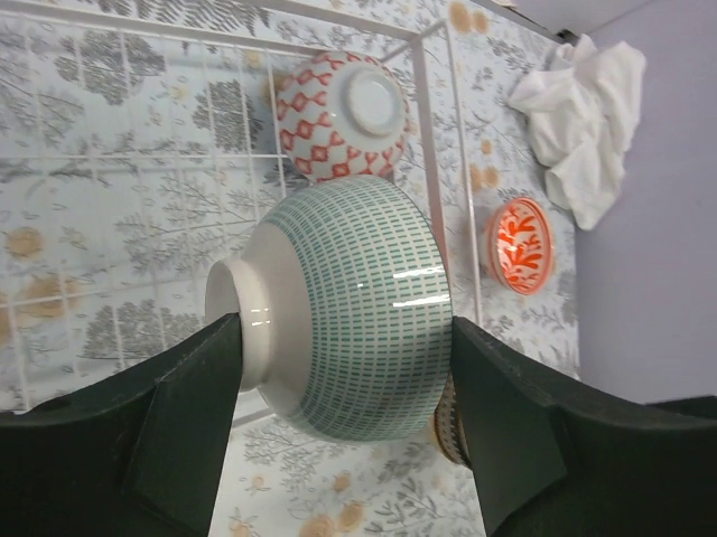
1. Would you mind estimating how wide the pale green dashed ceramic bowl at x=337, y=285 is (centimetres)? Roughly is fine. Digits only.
7
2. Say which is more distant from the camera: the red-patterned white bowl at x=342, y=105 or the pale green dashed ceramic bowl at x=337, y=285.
red-patterned white bowl
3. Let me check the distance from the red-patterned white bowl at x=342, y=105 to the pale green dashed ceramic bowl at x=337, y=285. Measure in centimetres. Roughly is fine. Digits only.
22
